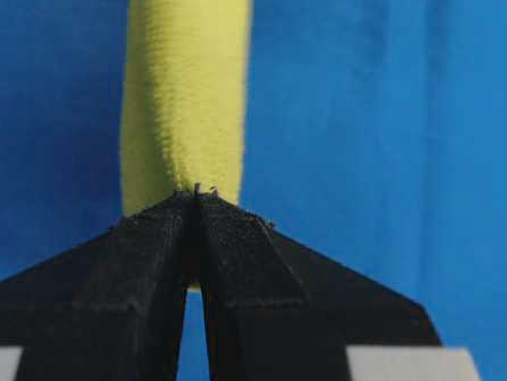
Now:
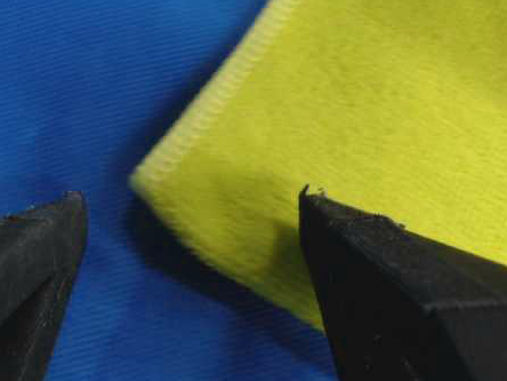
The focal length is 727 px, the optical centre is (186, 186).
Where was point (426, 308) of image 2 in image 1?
on the gripper
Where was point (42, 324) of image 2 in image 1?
on the gripper
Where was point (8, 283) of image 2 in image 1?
on the gripper
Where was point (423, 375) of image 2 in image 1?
on the gripper
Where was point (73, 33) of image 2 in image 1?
out of view
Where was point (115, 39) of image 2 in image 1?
out of view
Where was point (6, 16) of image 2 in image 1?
out of view
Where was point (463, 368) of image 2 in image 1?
on the gripper
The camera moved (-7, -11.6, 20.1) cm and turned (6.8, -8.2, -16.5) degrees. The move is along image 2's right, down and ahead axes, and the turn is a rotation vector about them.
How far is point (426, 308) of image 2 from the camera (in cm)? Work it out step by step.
In image 1: it moves with the camera, so can't triangulate
Depth by eye ≈ 9.5 cm
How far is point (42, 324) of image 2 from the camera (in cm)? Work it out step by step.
In image 1: it moves with the camera, so can't triangulate
Depth by eye ≈ 13.6 cm
